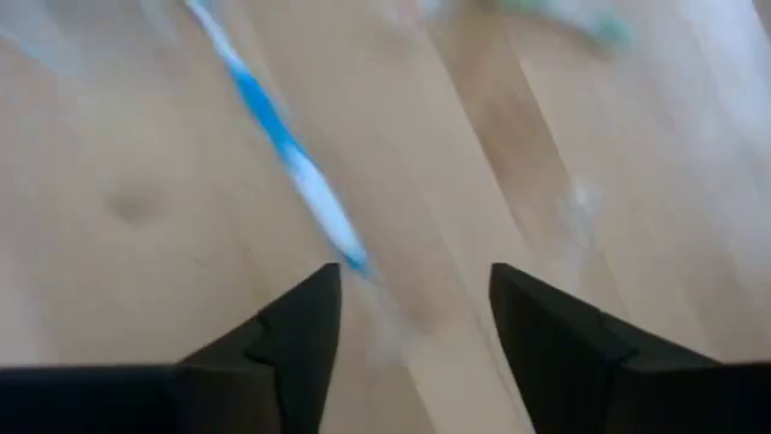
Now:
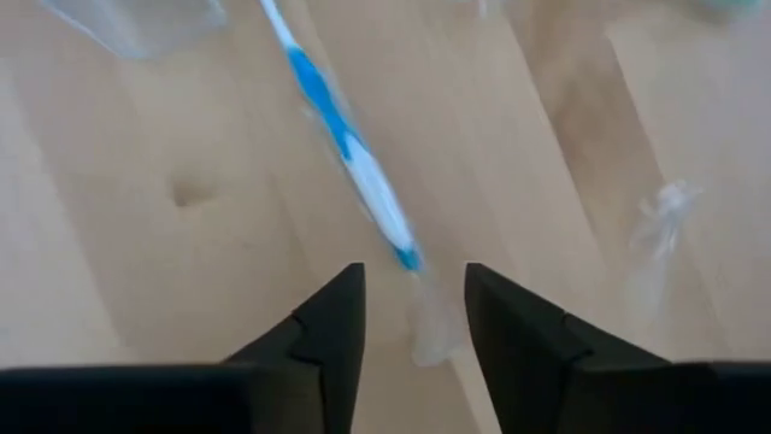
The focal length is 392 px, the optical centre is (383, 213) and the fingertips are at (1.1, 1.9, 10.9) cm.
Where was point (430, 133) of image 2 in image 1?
[371, 147]
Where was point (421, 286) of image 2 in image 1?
[371, 290]
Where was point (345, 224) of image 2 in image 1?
[294, 235]
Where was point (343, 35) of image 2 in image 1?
[287, 57]
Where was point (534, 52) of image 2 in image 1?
[459, 76]
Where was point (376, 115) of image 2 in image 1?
[320, 131]
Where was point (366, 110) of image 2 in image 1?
[311, 126]
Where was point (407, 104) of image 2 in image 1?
[349, 121]
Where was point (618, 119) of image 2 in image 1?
[532, 133]
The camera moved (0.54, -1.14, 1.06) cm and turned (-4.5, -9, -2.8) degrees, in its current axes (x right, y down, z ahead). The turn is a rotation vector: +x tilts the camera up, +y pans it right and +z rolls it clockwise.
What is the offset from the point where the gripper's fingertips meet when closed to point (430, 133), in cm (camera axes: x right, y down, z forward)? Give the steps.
Match in image 1: (371, 147)
Lens distortion: small
With the camera's turn undone = (371, 147) rotated by (4.5, 9, 2.8) degrees = (437, 115)
Disparity in y = 115 - 133 = -18 px
Pixels from centre = 115 - 213 = -98 px
Depth = (focal length * move down - pixels from centre * move ahead) / disparity = (392 * (-1.14) - (-98) * 1.06) / (-18) = (-446.88 - (-103.88)) / (-18) = -343 / (-18) = 19.1 cm
Right of the camera = (x - centre x) * depth / focal length = (430 - 383) * 19.1 / 392 = 2.3 cm
Down from the camera = (y - centre y) * depth / focal length = (133 - 213) * 19.1 / 392 = -3.9 cm
From the fingertips = (right, down, depth) - fingertips = (2.3, -3.9, 19.1) - (1.1, 1.9, 10.9) = (1.2, -5.8, 8.2) cm
Between the fingers? no
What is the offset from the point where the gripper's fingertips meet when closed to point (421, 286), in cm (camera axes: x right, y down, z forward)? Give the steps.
Match in image 1: (371, 290)
Lens distortion: small
With the camera's turn undone = (371, 290) rotated by (4.5, 9, 2.8) degrees = (430, 260)
Disparity in y = 260 - 286 = -26 px
Pixels from centre = 260 - 213 = 47 px
Depth = (focal length * move down - pixels from centre * move ahead) / disparity = (392 * (-1.14) - 47 * 1.06) / (-26) = (-446.88 - 49.82) / (-26) = -496.7 / (-26) = 19.1 cm
Right of the camera = (x - centre x) * depth / focal length = (421 - 383) * 19.1 / 392 = 1.9 cm
Down from the camera = (y - centre y) * depth / focal length = (286 - 213) * 19.1 / 392 = 3.6 cm
From the fingertips = (right, down, depth) - fingertips = (1.9, 3.6, 19.1) - (1.1, 1.9, 10.9) = (0.8, 1.7, 8.2) cm
Between the fingers? no
